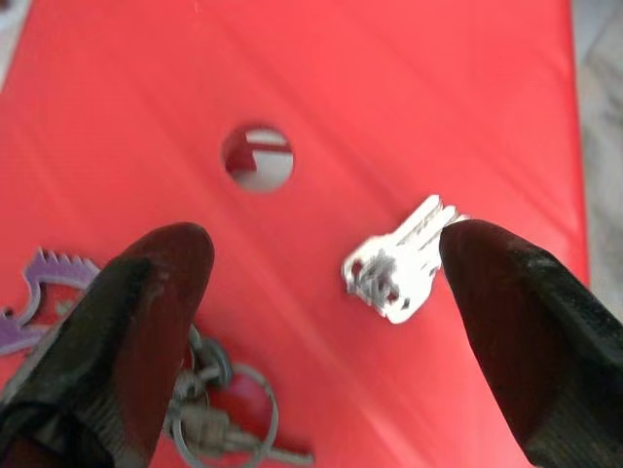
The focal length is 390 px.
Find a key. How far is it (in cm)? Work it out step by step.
Position in the image: (390, 270)
Edge pixels: (368, 303), (441, 201)
Span in the image = √((441 - 368)² + (303 - 201)²) = 125 px
Physical span ≈ 4.7 cm
Depth = focal length × physical span / span in the image = 390 × 4.7 / 125 = 14.7 cm
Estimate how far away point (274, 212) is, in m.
0.15
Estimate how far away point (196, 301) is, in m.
0.09
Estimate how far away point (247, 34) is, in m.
0.18
